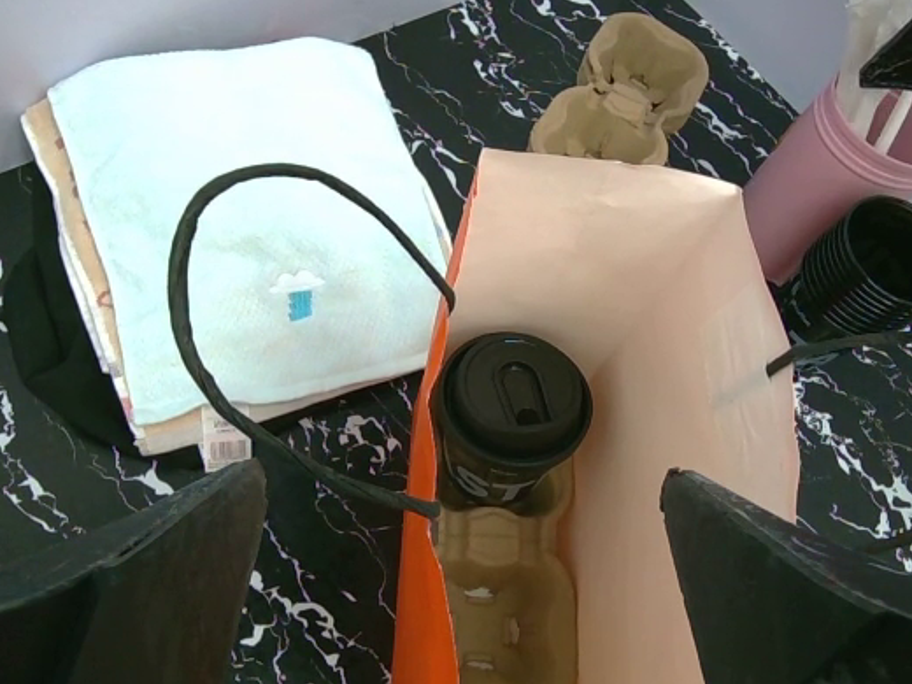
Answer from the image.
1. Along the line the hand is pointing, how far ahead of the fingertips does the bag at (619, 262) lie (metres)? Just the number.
0.184
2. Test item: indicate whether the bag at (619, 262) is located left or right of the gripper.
right
